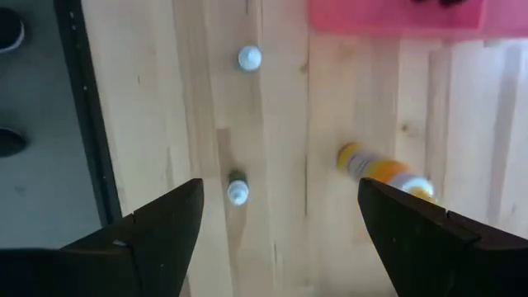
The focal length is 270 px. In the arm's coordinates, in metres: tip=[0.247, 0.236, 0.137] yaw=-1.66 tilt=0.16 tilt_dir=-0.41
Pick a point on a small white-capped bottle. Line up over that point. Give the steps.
Small white-capped bottle: pixel (238, 191)
Going straight down, the gripper lands at: (266, 137)
Gap right in the picture ≈ -0.026 m
Gap up in the picture ≈ -0.041 m
Picture right, in the arm's axes = (cos(yaw), sin(yaw)) = (cos(-1.66), sin(-1.66)) = (-0.089, -0.996)
Picture up, in the arm's axes = (-sin(yaw), cos(yaw)) = (0.996, -0.089)
Move = gap right × picture right + gap up × picture up = -0.026 × (-0.089, -0.996) + (-0.041) × (0.996, -0.089) = (-0.039, 0.030) m
Goal = tip + move = (0.247, 0.236) + (-0.039, 0.030) = (0.208, 0.266) m
Distance to move = √((-0.039)² + 0.030²) = 0.049 m
Lined up before moving (within 0.02 m)? 0.049 ≥ 0.02, so no
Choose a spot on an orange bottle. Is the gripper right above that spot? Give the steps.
Orange bottle: pixel (384, 172)
Going straight down, the gripper lands at: (266, 137)
Gap right in the picture ≈ 0.084 m
Gap up in the picture ≈ -0.017 m
Picture right, in the arm's axes = (cos(yaw), sin(yaw)) = (cos(-1.66), sin(-1.66)) = (-0.089, -0.996)
Picture up, in the arm's axes = (-sin(yaw), cos(yaw)) = (0.996, -0.089)
Move = gap right × picture right + gap up × picture up = 0.084 × (-0.089, -0.996) + (-0.017) × (0.996, -0.089) = (-0.024, -0.082) m
Goal = tip + move = (0.247, 0.236) + (-0.024, -0.082) = (0.223, 0.154) m
Distance to move = √((-0.024)² + (-0.082)²) = 0.085 m
Lined up (within 0.02 m)? 0.085 ≥ 0.02, so no
